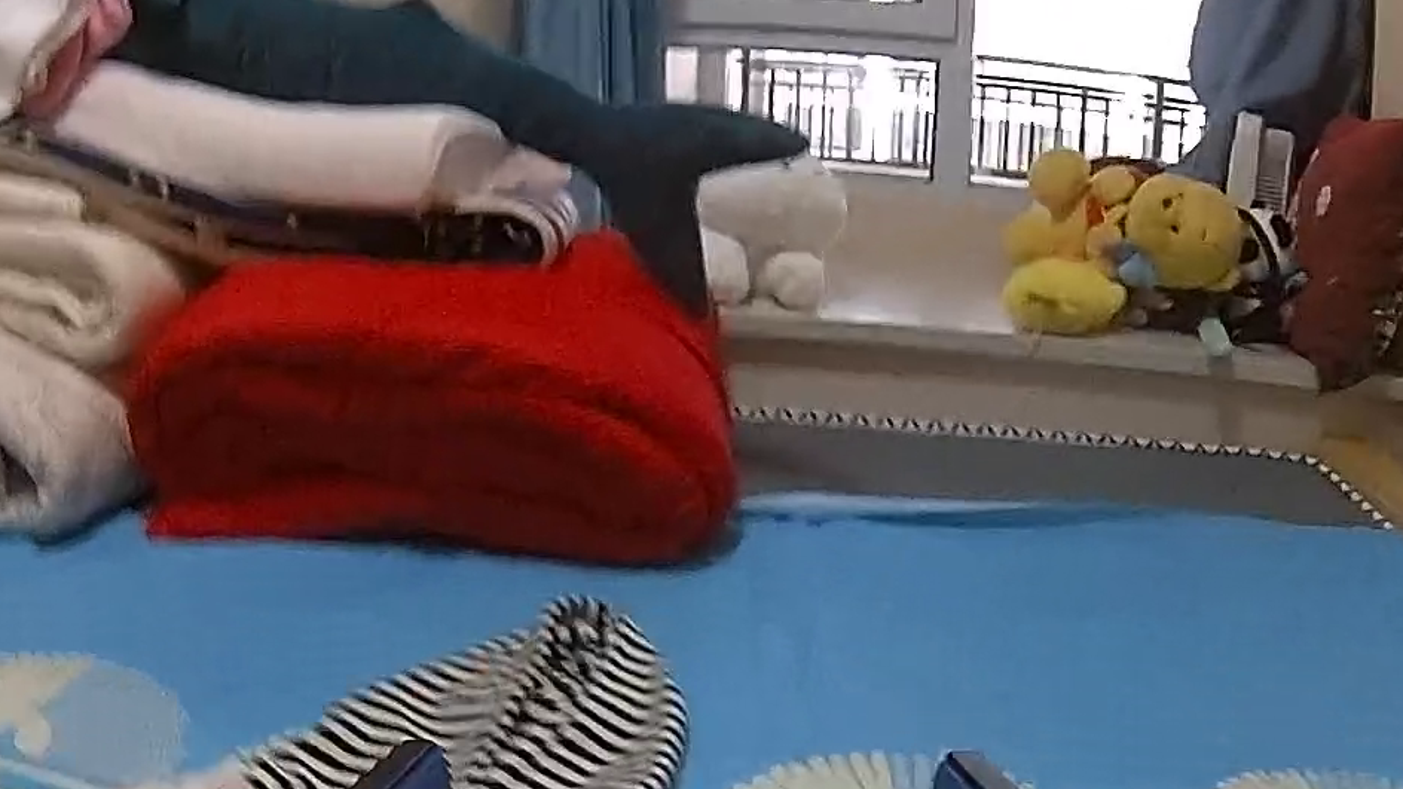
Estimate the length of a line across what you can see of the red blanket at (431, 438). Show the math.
Actual size: about 25.3 cm
Edges: (417, 263), (440, 538)
Size in pixels = sqrt((440 - 417)^2 + (538 - 263)^2) = 276 px
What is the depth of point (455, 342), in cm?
91.4
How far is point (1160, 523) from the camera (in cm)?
110.6
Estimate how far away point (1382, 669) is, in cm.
78.8
